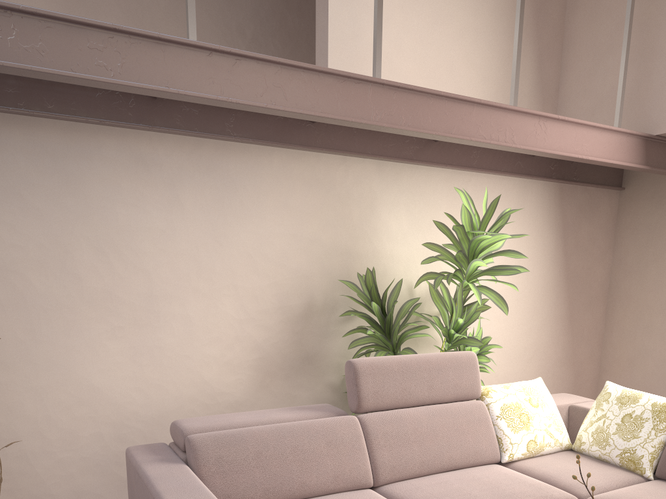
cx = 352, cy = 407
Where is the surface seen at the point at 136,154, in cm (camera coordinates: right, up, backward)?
(-109, 127, -296)

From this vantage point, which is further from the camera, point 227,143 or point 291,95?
point 227,143

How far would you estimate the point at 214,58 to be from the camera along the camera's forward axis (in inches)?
94.4

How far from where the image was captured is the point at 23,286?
2.83 metres

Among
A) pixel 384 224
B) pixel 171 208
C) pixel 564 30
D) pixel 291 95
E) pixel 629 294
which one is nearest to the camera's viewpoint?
pixel 291 95

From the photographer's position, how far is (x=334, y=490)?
2611 millimetres

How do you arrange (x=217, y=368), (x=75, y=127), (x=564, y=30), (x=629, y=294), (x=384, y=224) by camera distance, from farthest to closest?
(x=629, y=294) > (x=564, y=30) > (x=384, y=224) > (x=217, y=368) > (x=75, y=127)

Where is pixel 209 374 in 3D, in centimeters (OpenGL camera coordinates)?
(-82, 19, -338)

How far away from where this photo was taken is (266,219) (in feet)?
11.0

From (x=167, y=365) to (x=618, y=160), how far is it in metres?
3.01

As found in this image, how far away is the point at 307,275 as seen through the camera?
11.7ft

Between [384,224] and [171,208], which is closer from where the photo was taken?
[171,208]

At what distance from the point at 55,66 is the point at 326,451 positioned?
5.88 feet

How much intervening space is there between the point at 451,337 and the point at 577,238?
198 cm

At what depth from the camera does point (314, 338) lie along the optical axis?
144 inches

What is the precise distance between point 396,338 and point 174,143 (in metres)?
1.57

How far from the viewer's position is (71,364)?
9.87 feet

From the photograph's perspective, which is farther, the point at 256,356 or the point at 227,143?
the point at 256,356

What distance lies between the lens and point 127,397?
318 centimetres

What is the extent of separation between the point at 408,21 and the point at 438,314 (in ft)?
5.97

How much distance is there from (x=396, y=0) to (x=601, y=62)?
4.95ft

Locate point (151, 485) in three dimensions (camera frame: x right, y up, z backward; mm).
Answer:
(-733, -287, -2143)

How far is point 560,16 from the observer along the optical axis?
13.8 ft
